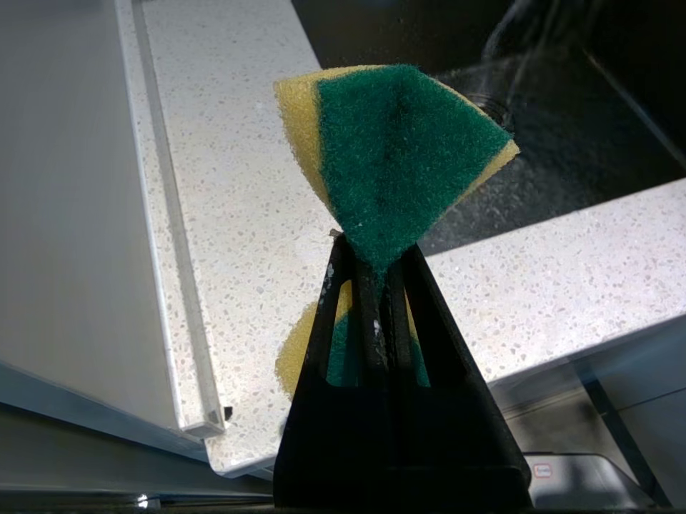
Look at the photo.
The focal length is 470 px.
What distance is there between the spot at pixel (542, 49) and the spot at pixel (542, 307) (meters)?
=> approx. 0.597 meters
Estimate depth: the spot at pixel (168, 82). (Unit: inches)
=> approx. 17.9 inches
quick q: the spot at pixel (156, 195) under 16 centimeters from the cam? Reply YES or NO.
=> NO
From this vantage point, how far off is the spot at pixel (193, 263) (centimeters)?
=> approx. 35.2 centimeters
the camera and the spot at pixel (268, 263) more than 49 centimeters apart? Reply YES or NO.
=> NO
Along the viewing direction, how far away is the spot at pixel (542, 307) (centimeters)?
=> approx. 32.2 centimeters
